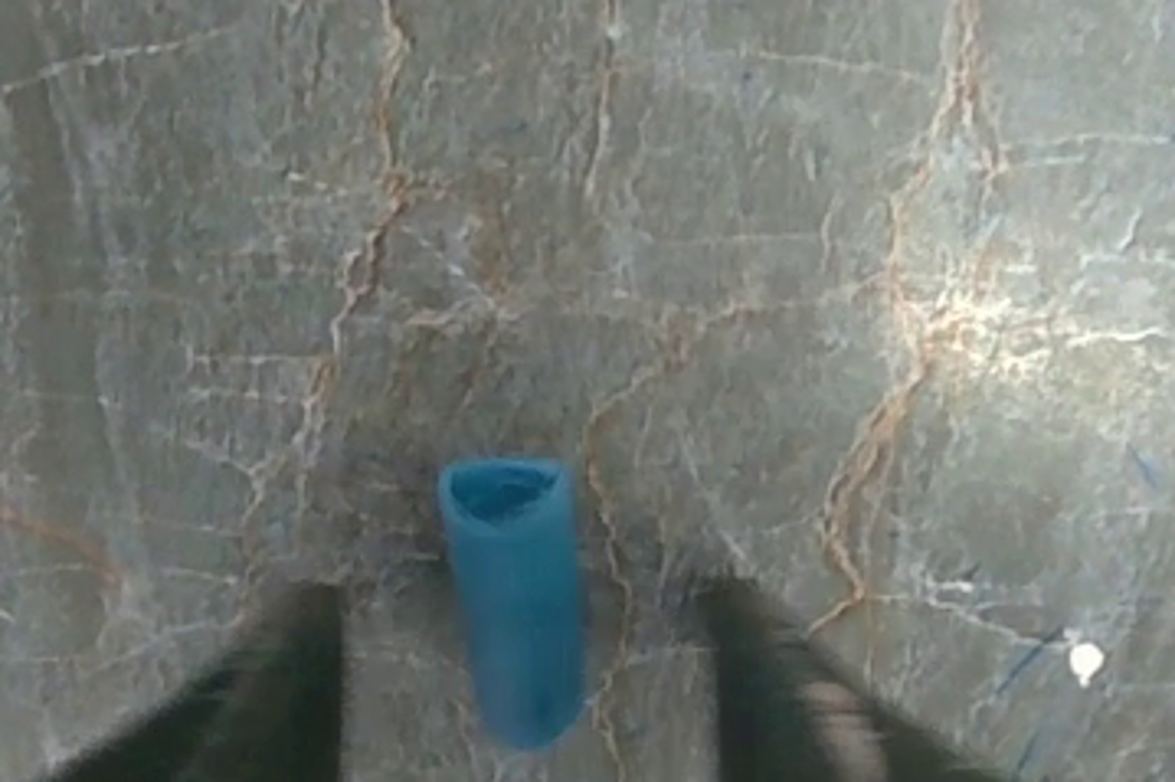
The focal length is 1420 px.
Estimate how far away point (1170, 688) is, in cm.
15.1
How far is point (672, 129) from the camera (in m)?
0.13
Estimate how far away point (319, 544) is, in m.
0.15
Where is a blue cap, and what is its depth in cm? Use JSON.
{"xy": [515, 580], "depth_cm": 14.7}
